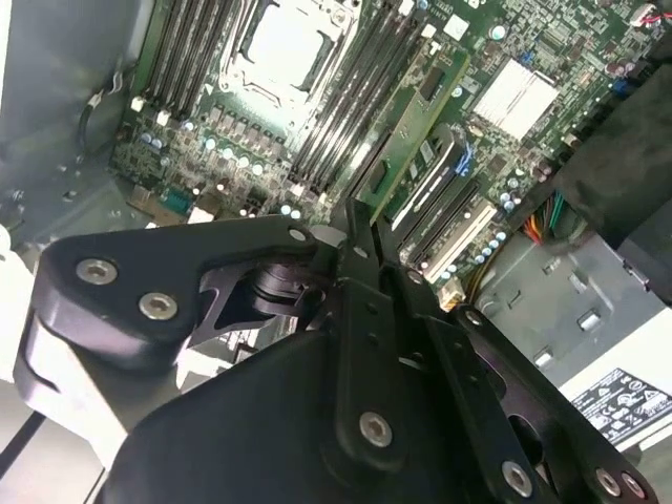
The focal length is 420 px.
**So how far away from us is the ram at (420, 132) in this picture in cm? Digits only.**
15.7

**What distance is the spot at pixel (359, 123) from the camera at in cm? Digits only.**
31.7

**From where this photo was taken, how far away is the spot at pixel (500, 71) in cm? Digits only.**
28.5

**For the log: distance between the ram at (420, 132) and the spot at pixel (467, 99) in cm? Digits only.**
17.3

**Which sits closer to the camera, the spot at pixel (463, 393) or the spot at pixel (467, 99), in this frame?**
spot at pixel (463, 393)

